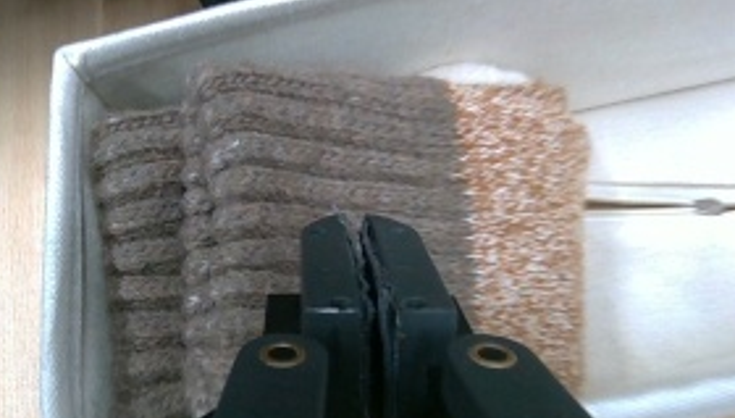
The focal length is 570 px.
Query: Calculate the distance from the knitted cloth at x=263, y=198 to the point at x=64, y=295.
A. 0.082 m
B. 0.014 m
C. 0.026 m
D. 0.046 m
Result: D. 0.046 m
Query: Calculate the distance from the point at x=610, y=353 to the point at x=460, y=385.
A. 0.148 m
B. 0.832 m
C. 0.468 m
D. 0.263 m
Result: A. 0.148 m
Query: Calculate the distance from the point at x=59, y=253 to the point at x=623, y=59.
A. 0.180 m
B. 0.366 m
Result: A. 0.180 m
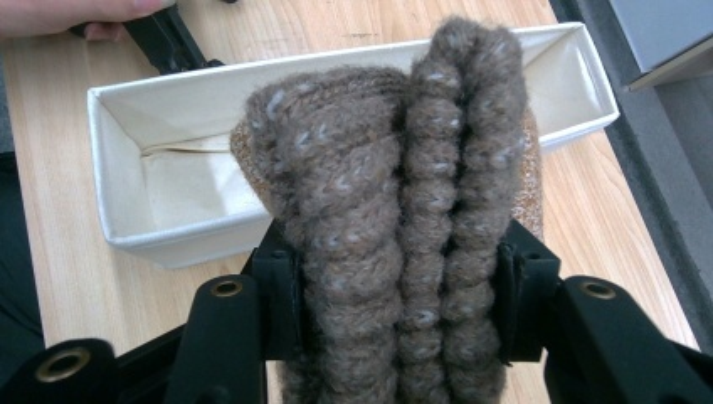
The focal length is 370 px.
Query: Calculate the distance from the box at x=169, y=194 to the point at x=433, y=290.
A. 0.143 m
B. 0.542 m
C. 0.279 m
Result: C. 0.279 m
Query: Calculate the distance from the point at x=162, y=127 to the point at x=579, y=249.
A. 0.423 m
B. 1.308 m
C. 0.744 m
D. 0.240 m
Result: A. 0.423 m
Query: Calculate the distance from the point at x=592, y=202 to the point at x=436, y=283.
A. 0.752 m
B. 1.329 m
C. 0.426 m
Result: C. 0.426 m
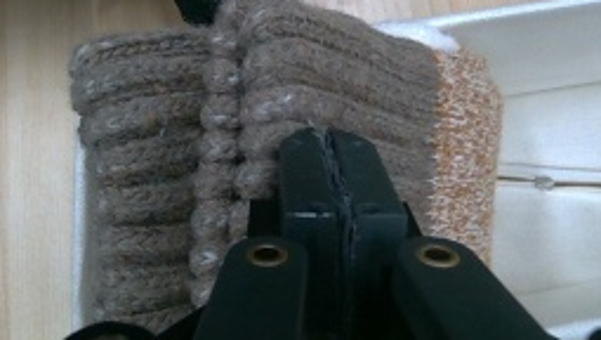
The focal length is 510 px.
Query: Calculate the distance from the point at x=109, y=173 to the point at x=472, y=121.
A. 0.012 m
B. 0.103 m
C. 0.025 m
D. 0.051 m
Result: B. 0.103 m
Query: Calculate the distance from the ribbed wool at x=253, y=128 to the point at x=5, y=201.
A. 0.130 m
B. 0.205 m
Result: B. 0.205 m
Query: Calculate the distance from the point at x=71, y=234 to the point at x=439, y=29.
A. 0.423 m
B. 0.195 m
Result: B. 0.195 m
